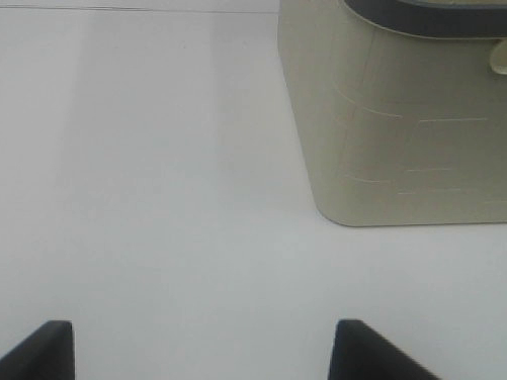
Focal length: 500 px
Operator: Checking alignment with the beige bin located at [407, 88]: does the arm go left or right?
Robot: Right.
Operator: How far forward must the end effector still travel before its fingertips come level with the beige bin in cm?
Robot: ~23.2 cm.
